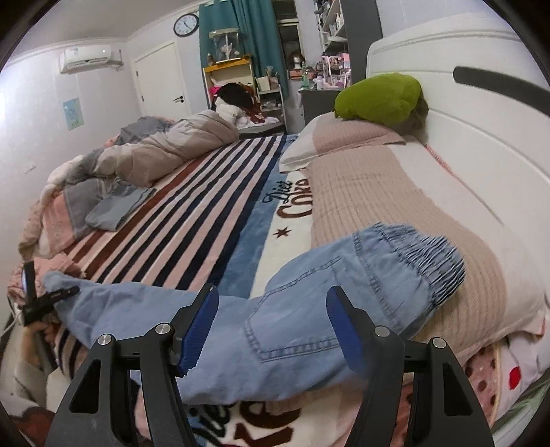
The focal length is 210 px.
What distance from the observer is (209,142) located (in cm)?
108.3

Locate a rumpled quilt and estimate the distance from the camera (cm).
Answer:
(165, 151), 90.4 cm

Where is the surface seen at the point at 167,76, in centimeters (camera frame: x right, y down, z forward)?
(-161.5, -249.2, 236.2)

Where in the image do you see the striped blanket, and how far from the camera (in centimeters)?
(193, 220), 59.2 centimeters

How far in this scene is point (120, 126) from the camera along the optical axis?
7.767ft

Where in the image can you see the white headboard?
(481, 144)

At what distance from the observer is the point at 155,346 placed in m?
0.061

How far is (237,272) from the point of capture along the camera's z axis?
41.5 centimetres

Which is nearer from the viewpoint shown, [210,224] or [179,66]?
[210,224]

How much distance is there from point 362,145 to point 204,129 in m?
0.857

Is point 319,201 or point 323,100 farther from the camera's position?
point 323,100

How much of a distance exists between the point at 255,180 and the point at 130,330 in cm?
61.4

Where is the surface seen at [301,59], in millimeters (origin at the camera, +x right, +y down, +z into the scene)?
(430, -2343, 2105)

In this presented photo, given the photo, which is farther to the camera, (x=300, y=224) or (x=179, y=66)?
(x=179, y=66)

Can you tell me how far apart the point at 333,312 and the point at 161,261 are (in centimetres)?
47.1

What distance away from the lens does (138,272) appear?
0.443 m

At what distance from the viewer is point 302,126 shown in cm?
268.2

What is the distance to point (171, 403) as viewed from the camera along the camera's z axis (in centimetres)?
4.0

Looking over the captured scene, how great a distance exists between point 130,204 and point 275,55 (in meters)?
2.629

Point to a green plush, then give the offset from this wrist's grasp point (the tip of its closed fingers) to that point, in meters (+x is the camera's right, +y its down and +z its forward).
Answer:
(378,96), offset (0.349, -0.476, 0.377)

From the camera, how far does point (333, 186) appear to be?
0.481 metres
